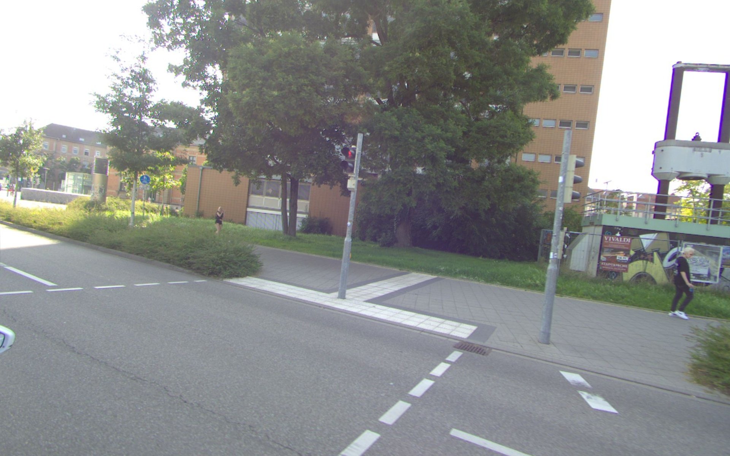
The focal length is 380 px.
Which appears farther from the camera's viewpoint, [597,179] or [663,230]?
[597,179]

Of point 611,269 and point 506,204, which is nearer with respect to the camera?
point 611,269

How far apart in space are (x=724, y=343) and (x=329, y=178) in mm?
13950

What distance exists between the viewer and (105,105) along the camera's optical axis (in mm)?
10968

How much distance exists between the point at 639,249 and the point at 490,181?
5.85 meters

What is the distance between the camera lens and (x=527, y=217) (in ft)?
71.9

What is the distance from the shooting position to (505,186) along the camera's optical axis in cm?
1608

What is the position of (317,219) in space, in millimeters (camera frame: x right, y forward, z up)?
(-4064, 31131, 1518)

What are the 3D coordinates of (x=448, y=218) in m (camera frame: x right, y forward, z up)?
(4.81, 22.21, 1.13)

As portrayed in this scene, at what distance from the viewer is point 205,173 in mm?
33690

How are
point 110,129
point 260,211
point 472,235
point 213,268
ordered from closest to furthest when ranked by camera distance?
point 213,268 → point 110,129 → point 472,235 → point 260,211

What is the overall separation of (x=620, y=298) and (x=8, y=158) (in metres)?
26.1

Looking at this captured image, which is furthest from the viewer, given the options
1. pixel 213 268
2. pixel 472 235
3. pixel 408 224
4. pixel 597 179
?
pixel 472 235

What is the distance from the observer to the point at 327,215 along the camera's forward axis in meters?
31.0

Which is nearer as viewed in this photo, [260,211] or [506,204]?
[506,204]

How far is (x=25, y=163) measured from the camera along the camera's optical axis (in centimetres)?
1870

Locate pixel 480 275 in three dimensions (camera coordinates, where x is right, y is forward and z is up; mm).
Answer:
(3942, 13005, -1256)

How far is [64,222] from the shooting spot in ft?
44.8

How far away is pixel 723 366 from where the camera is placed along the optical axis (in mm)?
5114

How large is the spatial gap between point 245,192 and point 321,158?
794 inches

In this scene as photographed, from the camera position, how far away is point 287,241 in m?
19.5

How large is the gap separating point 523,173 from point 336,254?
27.9 ft

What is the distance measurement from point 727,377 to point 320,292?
22.9 feet
